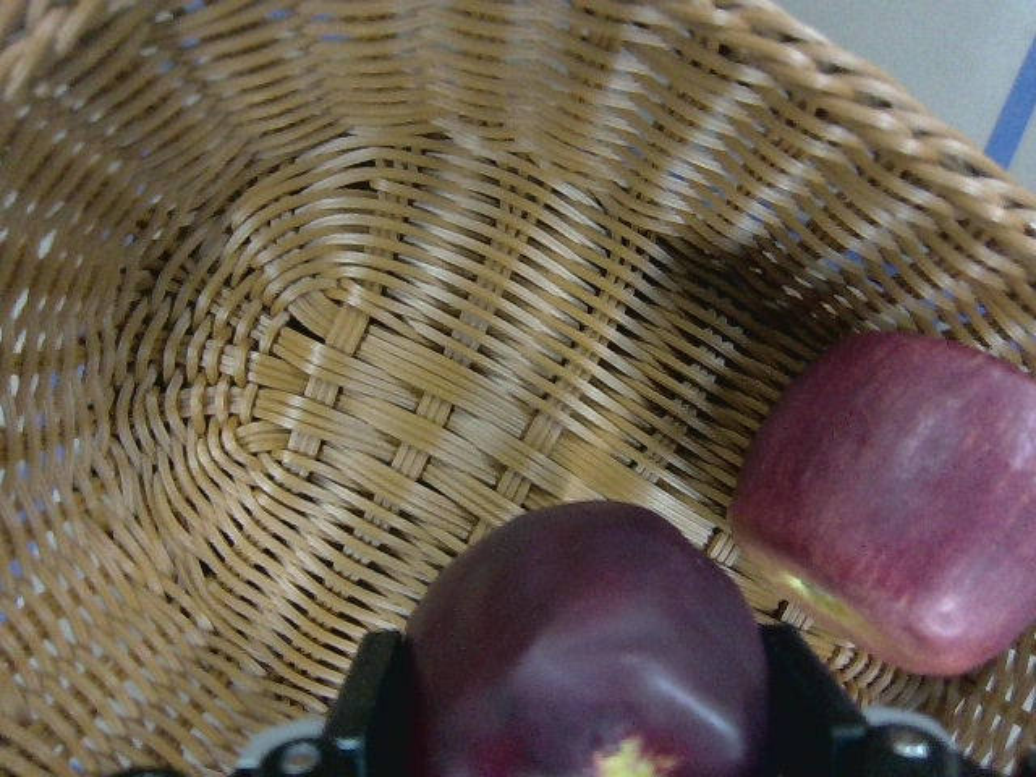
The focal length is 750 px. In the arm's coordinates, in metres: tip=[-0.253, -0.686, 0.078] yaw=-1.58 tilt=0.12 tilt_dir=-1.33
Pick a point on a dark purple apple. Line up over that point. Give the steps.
Dark purple apple: pixel (883, 505)
Where the gripper would land: (576, 659)
Gap right in the image: about 0.071 m
Gap up in the image: about 0.030 m
Image right, in the arm's axes = (cos(yaw), sin(yaw)) = (cos(-1.58), sin(-1.58)) = (-0.009, -1.000)
Image up, in the arm's axes = (-sin(yaw), cos(yaw)) = (1.000, -0.009)
Move = gap right * image right + gap up * image up = 0.071 * (-0.009, -1.000) + 0.030 * (1.000, -0.009) = (0.029, -0.071) m
Goal = tip + move = (-0.253, -0.686) + (0.029, -0.071) = (-0.224, -0.757) m
Length of the move = sqrt(0.029^2 + (-0.071)^2) = 0.077 m
Lined up already (within 0.02 m)? 0.077 >= 0.02, so no
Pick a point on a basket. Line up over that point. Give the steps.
Basket: pixel (376, 279)
Where the gripper would land: (576, 659)
Gap right in the image: about -0.044 m
Gap up in the image: about 0.086 m
Image right, in the arm's axes = (cos(yaw), sin(yaw)) = (cos(-1.58), sin(-1.58)) = (-0.009, -1.000)
Image up, in the arm's axes = (-sin(yaw), cos(yaw)) = (1.000, -0.009)
Move = gap right * image right + gap up * image up = -0.044 * (-0.009, -1.000) + 0.086 * (1.000, -0.009) = (0.086, 0.043) m
Goal = tip + move = (-0.253, -0.686) + (0.086, 0.043) = (-0.167, -0.643) m
Length of the move = sqrt(0.086^2 + 0.043^2) = 0.096 m
Lined up already (within 0.02 m)? 0.096 >= 0.02, so no
